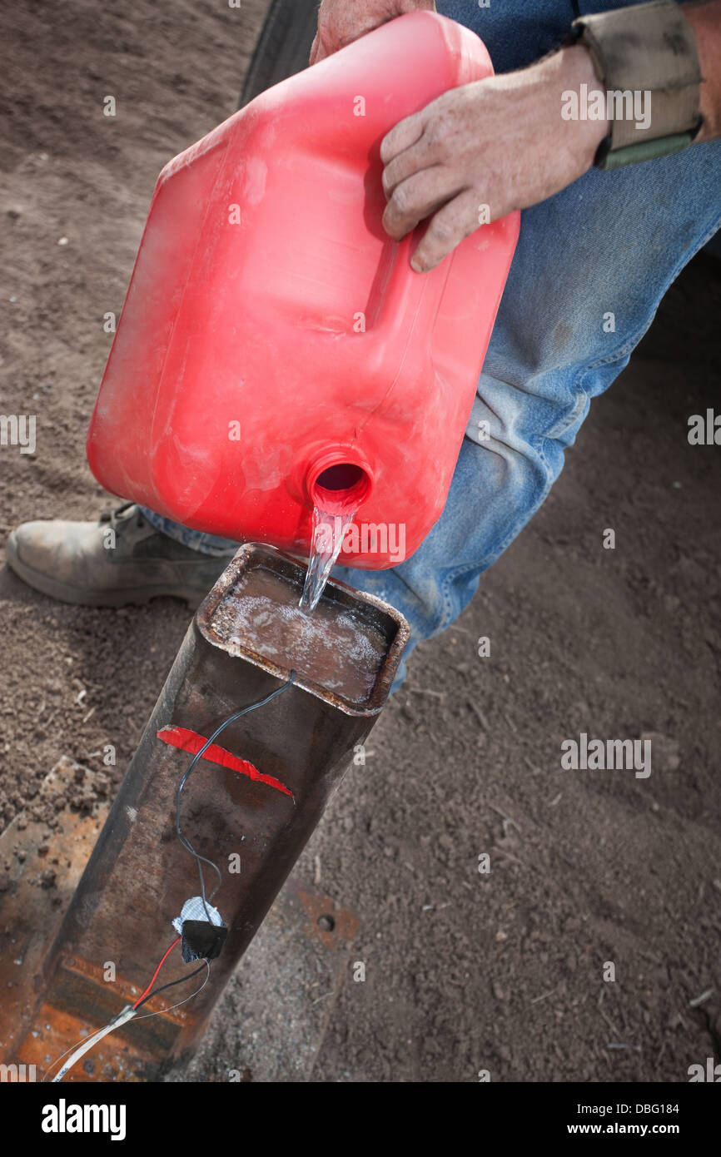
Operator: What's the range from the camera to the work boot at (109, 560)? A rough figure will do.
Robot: 128 cm
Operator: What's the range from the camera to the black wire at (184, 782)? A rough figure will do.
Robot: 79 cm
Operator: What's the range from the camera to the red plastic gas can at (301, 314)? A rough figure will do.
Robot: 80 cm
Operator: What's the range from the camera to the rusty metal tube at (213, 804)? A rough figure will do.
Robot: 80 cm
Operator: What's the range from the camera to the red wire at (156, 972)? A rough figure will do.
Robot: 89 cm
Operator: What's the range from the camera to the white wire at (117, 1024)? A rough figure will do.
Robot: 89 cm
